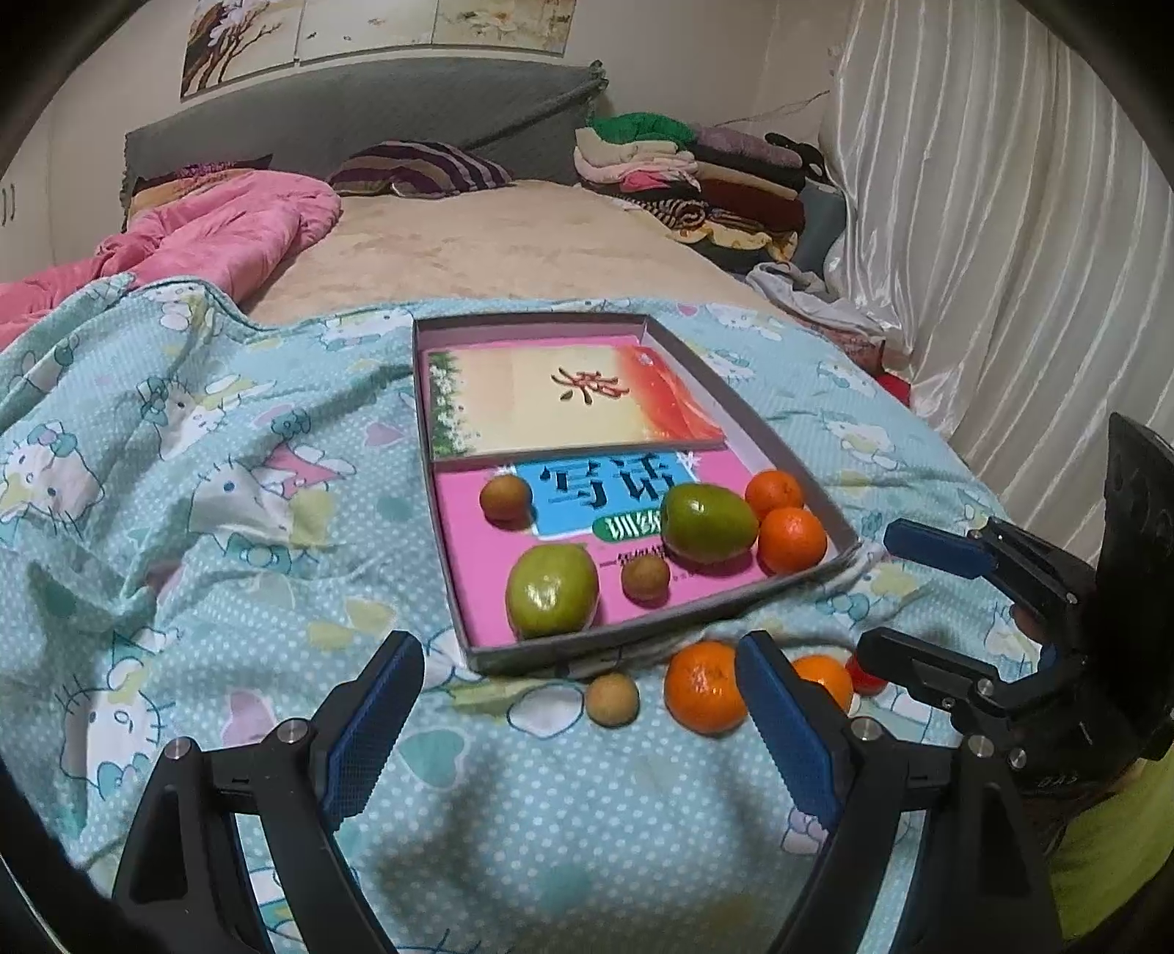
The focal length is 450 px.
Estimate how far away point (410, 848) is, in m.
0.116
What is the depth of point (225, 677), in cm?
13.6
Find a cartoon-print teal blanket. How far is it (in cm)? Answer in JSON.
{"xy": [218, 528], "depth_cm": 18.8}
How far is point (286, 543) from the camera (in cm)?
20.1
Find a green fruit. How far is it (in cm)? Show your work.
Pixel: (552, 588)
Edge pixels: (506, 595), (598, 583)
Size in pixels = √((598 − 506)² + (595 − 583)²) = 93 px
Physical size ≈ 3.8 cm
Depth = focal length × physical size / size in pixels = 450 × 3.8 / 93 = 18.4 cm
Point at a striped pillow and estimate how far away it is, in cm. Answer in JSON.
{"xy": [413, 170], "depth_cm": 101.5}
